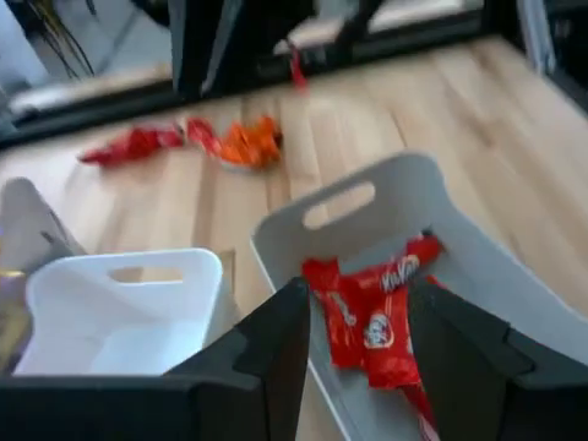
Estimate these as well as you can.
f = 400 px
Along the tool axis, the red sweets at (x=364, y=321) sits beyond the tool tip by 13 centimetres.
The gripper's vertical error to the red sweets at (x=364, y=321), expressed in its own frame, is 10 centimetres down.
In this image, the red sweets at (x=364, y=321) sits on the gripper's right.
